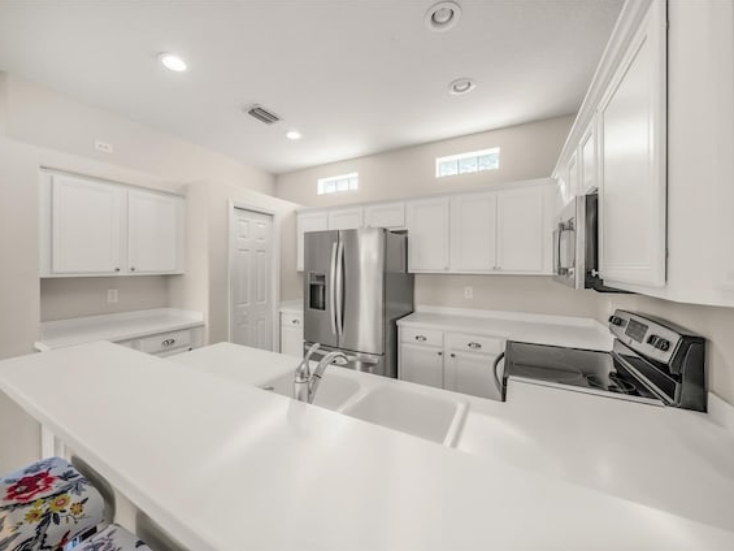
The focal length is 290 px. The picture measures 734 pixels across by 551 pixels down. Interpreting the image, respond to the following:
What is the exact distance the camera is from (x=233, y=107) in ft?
8.42

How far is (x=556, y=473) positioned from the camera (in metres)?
0.74

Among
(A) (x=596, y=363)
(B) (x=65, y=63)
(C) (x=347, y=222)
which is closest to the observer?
(A) (x=596, y=363)

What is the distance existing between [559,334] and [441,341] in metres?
0.94

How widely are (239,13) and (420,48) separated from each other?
44.4 inches

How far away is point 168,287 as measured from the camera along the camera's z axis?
3.08 m

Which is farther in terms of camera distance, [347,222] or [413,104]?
[347,222]

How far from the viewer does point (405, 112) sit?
8.78 feet

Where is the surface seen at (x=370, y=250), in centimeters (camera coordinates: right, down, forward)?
(3, -24, 271)

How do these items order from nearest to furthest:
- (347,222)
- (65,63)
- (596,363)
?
(596,363) → (65,63) → (347,222)

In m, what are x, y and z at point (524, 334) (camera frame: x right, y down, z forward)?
(1.27, 0.48, 2.37)

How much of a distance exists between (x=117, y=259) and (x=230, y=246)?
3.07 ft

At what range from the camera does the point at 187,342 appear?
2705 mm

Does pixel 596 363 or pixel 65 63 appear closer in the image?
pixel 596 363

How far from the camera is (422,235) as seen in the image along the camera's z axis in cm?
306

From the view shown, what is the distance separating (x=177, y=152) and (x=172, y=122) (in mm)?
386

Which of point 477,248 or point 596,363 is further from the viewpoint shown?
point 477,248

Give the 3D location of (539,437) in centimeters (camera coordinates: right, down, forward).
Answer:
(53, 50, 90)

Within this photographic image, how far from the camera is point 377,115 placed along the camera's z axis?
2.73m

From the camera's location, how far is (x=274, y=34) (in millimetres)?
1791

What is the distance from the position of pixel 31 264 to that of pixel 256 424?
2516mm

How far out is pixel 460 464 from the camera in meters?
0.51

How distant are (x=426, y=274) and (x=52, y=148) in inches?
143
